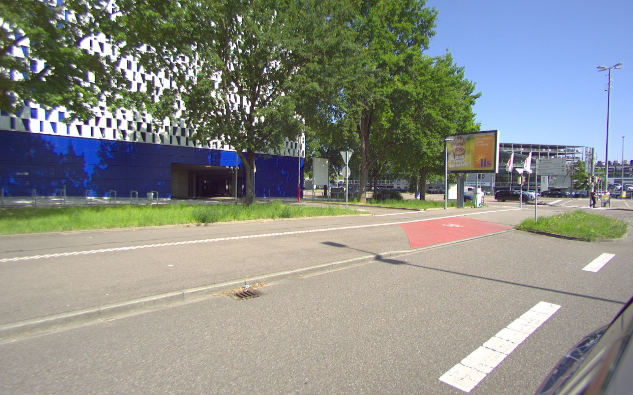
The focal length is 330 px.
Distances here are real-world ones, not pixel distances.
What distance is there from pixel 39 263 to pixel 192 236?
344cm

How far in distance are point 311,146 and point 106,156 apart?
30.5 meters

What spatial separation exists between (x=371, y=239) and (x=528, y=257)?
3.93 m

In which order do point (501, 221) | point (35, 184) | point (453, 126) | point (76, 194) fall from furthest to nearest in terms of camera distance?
point (453, 126), point (76, 194), point (35, 184), point (501, 221)

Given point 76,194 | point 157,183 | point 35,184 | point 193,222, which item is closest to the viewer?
point 193,222

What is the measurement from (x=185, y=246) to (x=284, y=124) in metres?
10.2

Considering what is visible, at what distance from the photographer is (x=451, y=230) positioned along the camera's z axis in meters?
12.4

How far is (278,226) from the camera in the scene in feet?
37.1

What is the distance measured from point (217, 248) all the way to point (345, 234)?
4.28m

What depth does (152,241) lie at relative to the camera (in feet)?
26.4

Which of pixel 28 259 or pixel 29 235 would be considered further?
pixel 29 235

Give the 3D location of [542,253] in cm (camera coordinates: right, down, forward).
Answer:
(586, 146, 831)

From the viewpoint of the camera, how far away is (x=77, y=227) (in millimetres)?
8916

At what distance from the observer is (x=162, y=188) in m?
27.8

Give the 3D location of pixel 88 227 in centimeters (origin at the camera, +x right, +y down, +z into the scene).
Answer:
(-620, 92, 908)

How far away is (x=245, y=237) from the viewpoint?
903cm

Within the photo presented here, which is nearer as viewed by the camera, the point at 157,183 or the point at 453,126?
the point at 157,183

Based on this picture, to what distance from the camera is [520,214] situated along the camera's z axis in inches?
741

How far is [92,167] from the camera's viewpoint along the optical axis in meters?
24.1

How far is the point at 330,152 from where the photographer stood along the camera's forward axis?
162 feet

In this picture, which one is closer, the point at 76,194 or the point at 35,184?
the point at 35,184

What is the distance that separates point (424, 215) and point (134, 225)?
13745 millimetres

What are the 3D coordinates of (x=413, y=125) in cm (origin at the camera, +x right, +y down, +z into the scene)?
(770, -496, 2490)
